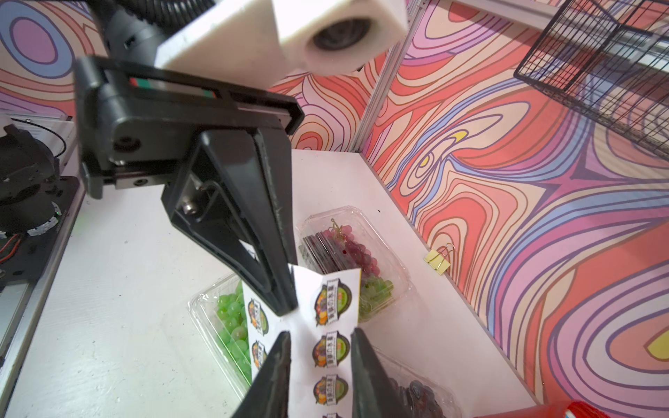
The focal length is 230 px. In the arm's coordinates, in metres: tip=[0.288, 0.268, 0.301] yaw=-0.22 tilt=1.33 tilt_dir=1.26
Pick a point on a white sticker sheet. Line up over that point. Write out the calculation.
White sticker sheet: pixel (321, 324)
Going straight down, the gripper lands at: (308, 361)
Error right in the image ≈ 0.002 m
Error up in the image ≈ 0.011 m
Image right, in the arm's axes = (cos(yaw), sin(yaw)) = (cos(-0.22), sin(-0.22)) = (0.976, -0.218)
Image up, in the arm's axes = (-sin(yaw), cos(yaw)) = (0.218, 0.976)
Move = error right × image right + error up × image up = 0.002 × (0.976, -0.218) + 0.011 × (0.218, 0.976) = (0.004, 0.010) m
Goal = tip + move = (0.288, 0.268) + (0.004, 0.010) = (0.292, 0.278) m
Distance to move = √(0.004² + 0.010²) = 0.011 m
Lined up to begin with (within 0.02 m)? 0.011 < 0.02, so yes
